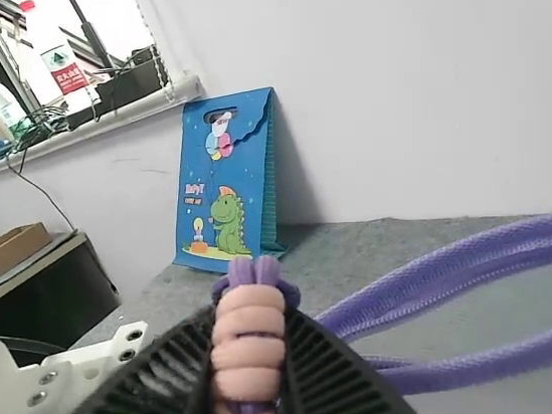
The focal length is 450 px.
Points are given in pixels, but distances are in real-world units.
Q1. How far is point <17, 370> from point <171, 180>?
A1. A string stretched from point <17, 370> to point <171, 180> would measure 74.4 cm.

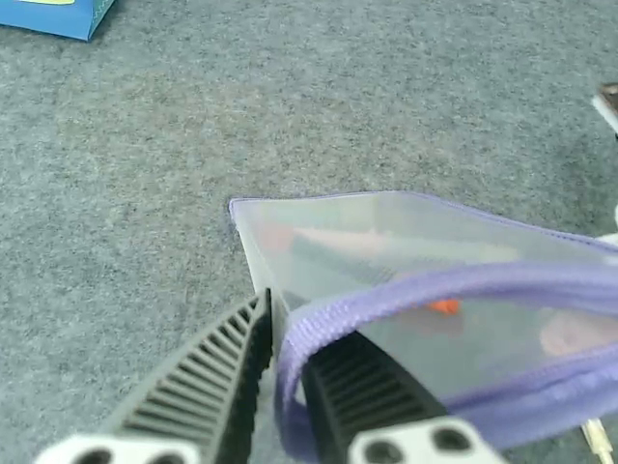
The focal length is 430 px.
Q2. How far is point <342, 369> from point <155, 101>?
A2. A string stretched from point <342, 369> to point <155, 101> would measure 29.2 cm.

